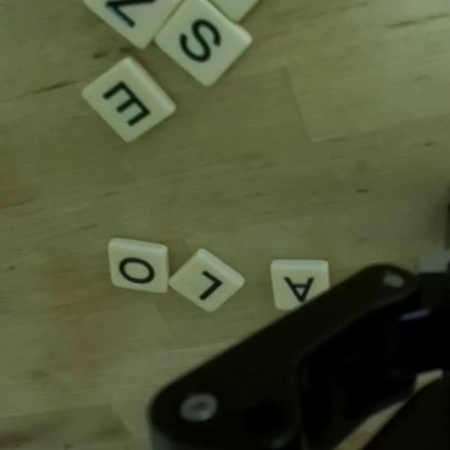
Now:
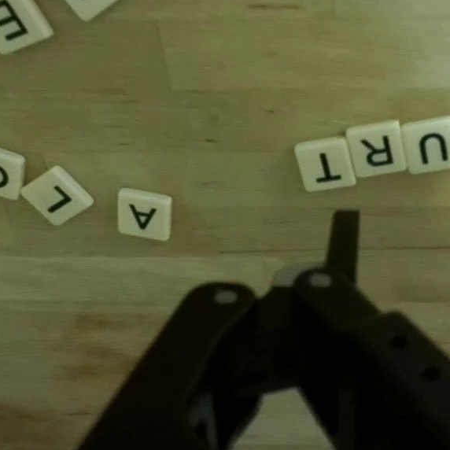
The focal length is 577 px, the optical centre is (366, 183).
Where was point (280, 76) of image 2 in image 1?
[435, 101]
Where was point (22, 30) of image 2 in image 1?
[144, 111]
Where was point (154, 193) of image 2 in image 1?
[308, 260]
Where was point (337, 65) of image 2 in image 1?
out of view
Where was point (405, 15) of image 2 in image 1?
out of view
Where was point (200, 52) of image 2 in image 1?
[338, 93]
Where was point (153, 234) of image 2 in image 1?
hidden
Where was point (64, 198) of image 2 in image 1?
[214, 282]
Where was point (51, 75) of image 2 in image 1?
[180, 153]
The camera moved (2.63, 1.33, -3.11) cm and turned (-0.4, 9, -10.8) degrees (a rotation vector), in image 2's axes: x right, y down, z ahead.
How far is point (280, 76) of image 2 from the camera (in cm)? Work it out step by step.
Same point in image 1: (435, 101)
Lens distortion: small
Without the rotation = (435, 101) rotated by (0.4, -9, 10.8) degrees = (359, 103)
Shift in x = 359 - 280 = 79 px
Pixels from centre = 359 - 366 = -7 px
Depth = (focal length × move right - pixels from centre × move ahead) / shift = (577 × 2.63 - (-7) × (-3.11)) / 79 = (1517.51 - 21.77) / 79 = 1495.74 / 79 = 18.9 cm
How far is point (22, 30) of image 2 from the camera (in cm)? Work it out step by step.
Same point in image 1: (144, 111)
Lens distortion: small
Without the rotation = (144, 111) rotated by (0.4, -9, 10.8) degrees = (52, 49)
Shift in x = 52 - 22 = 30 px
Pixels from centre = 52 - 366 = -314 px
Depth = (focal length × move right - pixels from centre × move ahead) / shift = (577 × 2.63 - (-314) × (-3.11)) / 30 = (1517.51 - 976.54) / 30 = 540.97 / 30 = 18.0 cm
